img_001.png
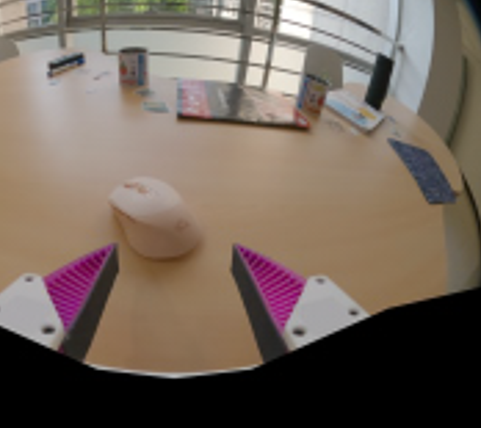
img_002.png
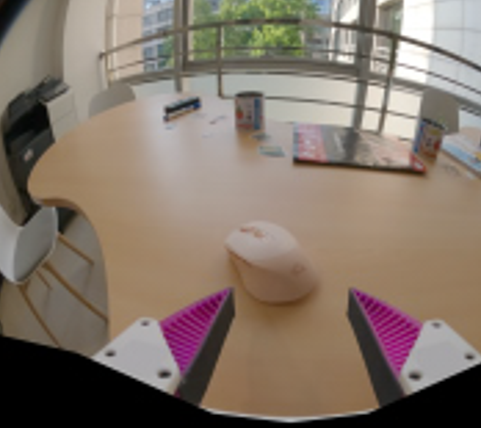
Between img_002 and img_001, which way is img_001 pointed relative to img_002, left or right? right
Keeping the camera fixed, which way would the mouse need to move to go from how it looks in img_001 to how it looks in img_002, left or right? right
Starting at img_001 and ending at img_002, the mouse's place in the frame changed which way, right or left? right
